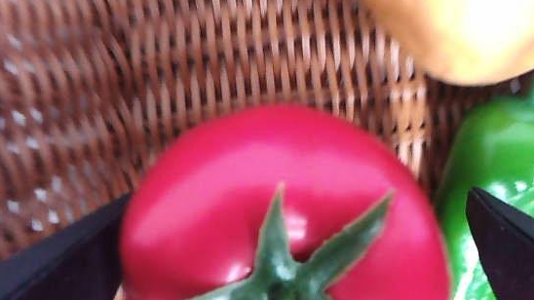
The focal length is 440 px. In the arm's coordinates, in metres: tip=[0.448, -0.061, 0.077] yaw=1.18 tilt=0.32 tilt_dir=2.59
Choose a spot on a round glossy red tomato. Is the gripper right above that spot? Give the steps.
Round glossy red tomato: at (278, 226)
Going straight down, the gripper lands at: (309, 202)
Gap right in the image ≈ -0.008 m
Gap up in the image ≈ 0.003 m
Image right, in the arm's axes = (cos(yaw), sin(yaw)) = (cos(1.18), sin(1.18)) = (0.381, 0.925)
Image up, in the arm's axes = (-sin(yaw), cos(yaw)) = (-0.925, 0.381)
Move = gap right * image right + gap up * image up = -0.008 * (0.381, 0.925) + 0.003 * (-0.925, 0.381) = (-0.006, -0.006) m
New position = tip + move = (0.448, -0.061) + (-0.006, -0.006) = (0.442, -0.067) m
Length of the move = sqrt((-0.006)^2 + (-0.006)^2) = 0.008 m
Lined up (within 0.02 m)? 0.008 < 0.02, so yes
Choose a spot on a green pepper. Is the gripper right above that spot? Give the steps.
Green pepper: at (499, 182)
Going straight down, the gripper lands at: (309, 202)
Gap right in the image ≈ 0.058 m
Gap up in the image ≈ 0.002 m
Image right, in the arm's axes = (cos(yaw), sin(yaw)) = (cos(1.18), sin(1.18)) = (0.381, 0.925)
Image up, in the arm's axes = (-sin(yaw), cos(yaw)) = (-0.925, 0.381)
Move = gap right * image right + gap up * image up = 0.058 * (0.381, 0.925) + 0.002 * (-0.925, 0.381) = (0.020, 0.054) m
New position = tip + move = (0.448, -0.061) + (0.020, 0.054) = (0.468, -0.007) m
Length of the move = sqrt(0.020^2 + 0.054^2) = 0.058 m
Lined up (within 0.02 m)? 0.058 >= 0.02, so no
